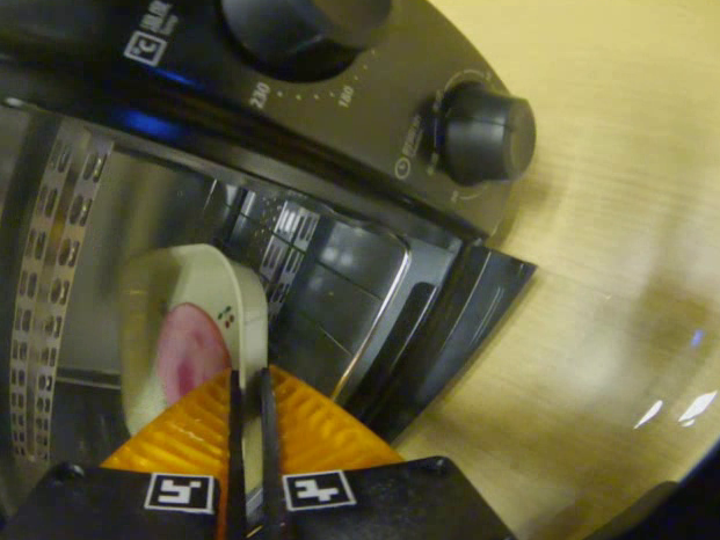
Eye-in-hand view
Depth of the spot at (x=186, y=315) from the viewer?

roughly 6.7 inches

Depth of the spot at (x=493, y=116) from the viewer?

roughly 3.8 inches

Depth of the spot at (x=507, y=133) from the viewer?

roughly 3.9 inches

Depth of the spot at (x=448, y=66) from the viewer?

roughly 3.9 inches

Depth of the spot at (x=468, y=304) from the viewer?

roughly 5.7 inches

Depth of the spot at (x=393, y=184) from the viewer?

roughly 4.1 inches

